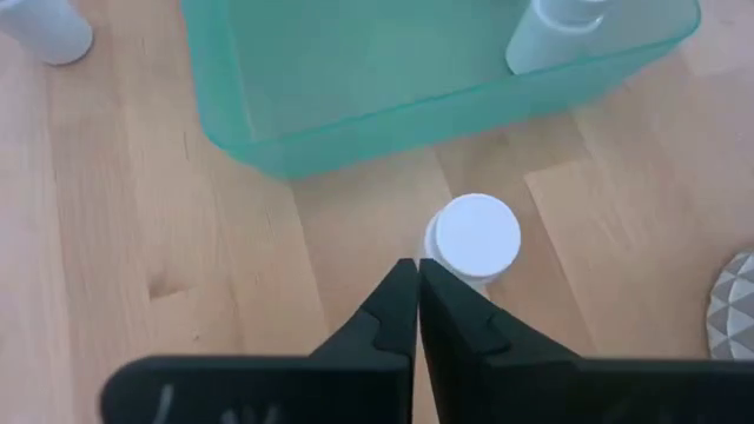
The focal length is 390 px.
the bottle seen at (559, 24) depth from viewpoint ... 8.1in.
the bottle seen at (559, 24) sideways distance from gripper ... 3.4in to the right.
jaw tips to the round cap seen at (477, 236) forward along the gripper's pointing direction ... 1.9in.
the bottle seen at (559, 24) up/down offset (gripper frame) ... 3.1in up.
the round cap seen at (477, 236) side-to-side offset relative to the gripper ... 1.2in to the right.
